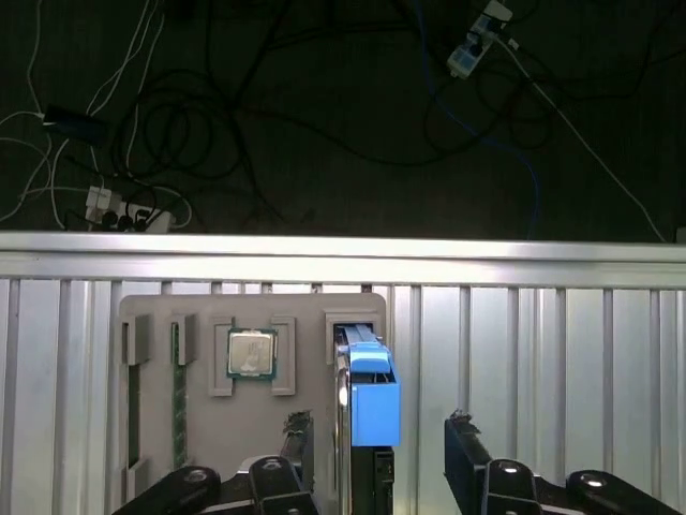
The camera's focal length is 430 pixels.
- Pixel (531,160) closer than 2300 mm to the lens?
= Yes
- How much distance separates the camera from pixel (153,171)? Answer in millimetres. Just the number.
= 1149
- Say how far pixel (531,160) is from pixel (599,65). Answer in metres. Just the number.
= 0.339
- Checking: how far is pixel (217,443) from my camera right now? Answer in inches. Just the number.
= 12.7
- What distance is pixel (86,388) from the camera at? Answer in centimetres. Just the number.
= 32.6
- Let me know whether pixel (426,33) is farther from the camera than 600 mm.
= Yes
